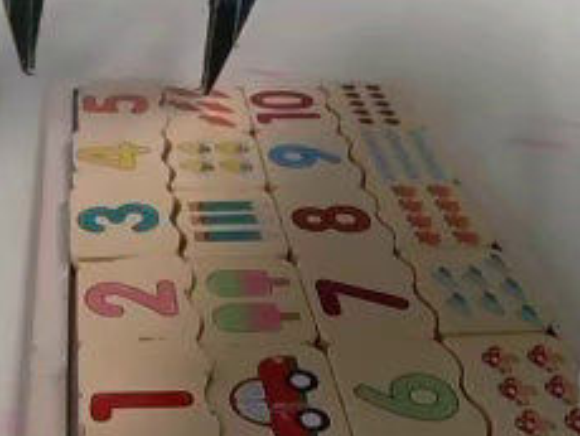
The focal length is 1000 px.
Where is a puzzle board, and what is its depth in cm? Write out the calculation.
Position in the image: (291, 323)
Edges: (33, 303), (545, 296)
Apparent size = √((545 − 33)² + (303 − 296)²) = 512 px
True size ≈ 12.6 cm
Distance from the camera = focal length × true size / apparent size = 1000 × 12.6 / 512 = 24.6 cm
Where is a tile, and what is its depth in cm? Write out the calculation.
Position in the image: (273, 399)
Edges: (216, 409), (339, 402)
Apparent size = √((339 − 216)² + (409 − 402)²) = 123 px
True size ≈ 2.6 cm
Distance from the camera = focal length × true size / apparent size = 1000 × 2.6 / 123 = 21.1 cm
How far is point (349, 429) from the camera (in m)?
0.205
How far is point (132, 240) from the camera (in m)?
0.259
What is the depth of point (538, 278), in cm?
25.6
